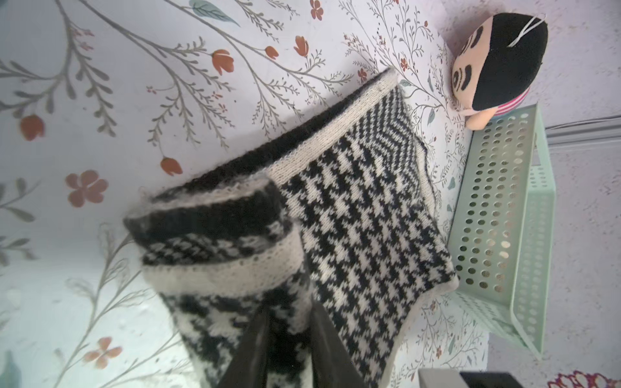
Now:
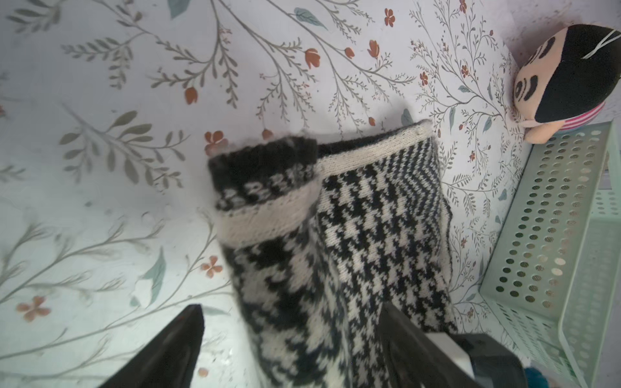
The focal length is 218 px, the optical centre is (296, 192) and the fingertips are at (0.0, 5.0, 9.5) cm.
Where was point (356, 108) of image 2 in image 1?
[288, 117]
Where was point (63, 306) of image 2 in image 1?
out of view
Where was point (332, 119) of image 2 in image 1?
[258, 132]
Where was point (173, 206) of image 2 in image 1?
[23, 288]
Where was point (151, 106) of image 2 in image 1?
out of view
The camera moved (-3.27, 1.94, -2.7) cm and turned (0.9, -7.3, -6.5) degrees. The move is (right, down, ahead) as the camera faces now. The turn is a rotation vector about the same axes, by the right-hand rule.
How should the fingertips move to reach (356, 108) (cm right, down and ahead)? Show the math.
Same point in image 1: (288, 117)
Lens distortion: small
Corrected for the turn = (288, 117) rotated by (-0.9, 7.3, 6.5) degrees = (324, 122)
Disparity in x = 324 - 356 = -32 px
Pixels from centre = 324 - 296 = 28 px
Depth = (focal length * move right - pixels from centre * move ahead) / disparity = (218 * (-3.27) - 28 * (-2.7)) / (-32) = (-712.86 - (-75.6)) / (-32) = -637.26 / (-32) = 19.9 cm
Right of the camera ≈ 5.6 cm
Down from the camera ≈ -7.2 cm
From the fingertips = (right, down, depth) - fingertips = (5.6, -7.2, 19.9) - (0.0, 5.0, 9.5) = (5.6, -12.2, 10.4) cm
Is that point where the fingertips would close? no
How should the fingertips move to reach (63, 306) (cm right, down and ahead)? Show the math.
Same point in image 1: out of view, so can't triangulate
Depth by eye ≈ 11.3 cm
Right of the camera ≈ -12.1 cm
Down from the camera ≈ 5.6 cm
From the fingertips = (right, down, depth) - fingertips = (-12.1, 5.6, 11.3) - (0.0, 5.0, 9.5) = (-12.1, 0.6, 1.8) cm
Is that point where the fingertips would close? no
